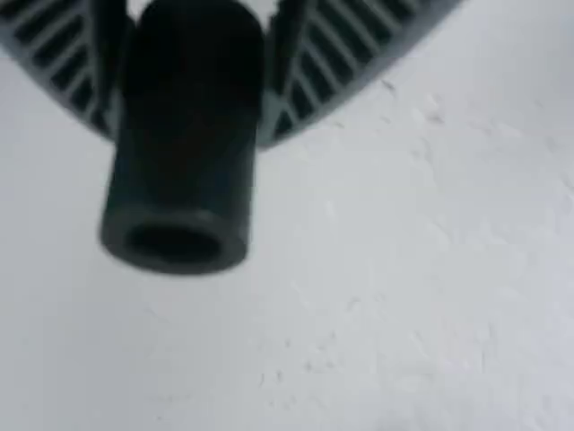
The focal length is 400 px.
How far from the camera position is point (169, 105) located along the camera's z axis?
6.0 cm

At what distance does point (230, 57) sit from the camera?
6.4 cm

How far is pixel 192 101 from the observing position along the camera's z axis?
0.199 ft

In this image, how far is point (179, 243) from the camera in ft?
0.225

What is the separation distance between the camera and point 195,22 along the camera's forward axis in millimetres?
64

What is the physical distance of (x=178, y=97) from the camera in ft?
0.198

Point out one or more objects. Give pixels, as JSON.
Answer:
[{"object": "black sleeve", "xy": [184, 153]}]

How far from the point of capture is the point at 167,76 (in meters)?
0.061
